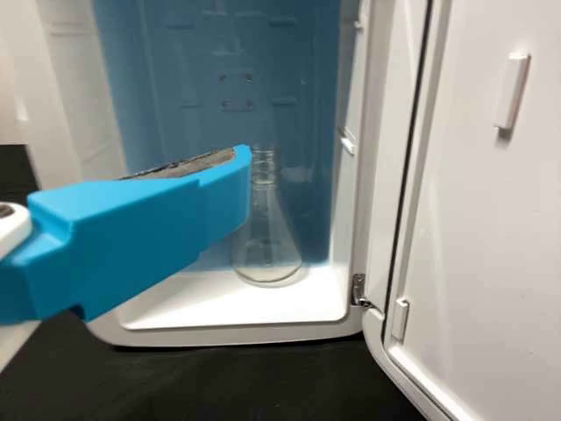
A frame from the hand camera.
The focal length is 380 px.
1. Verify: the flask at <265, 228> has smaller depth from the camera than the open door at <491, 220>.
nope
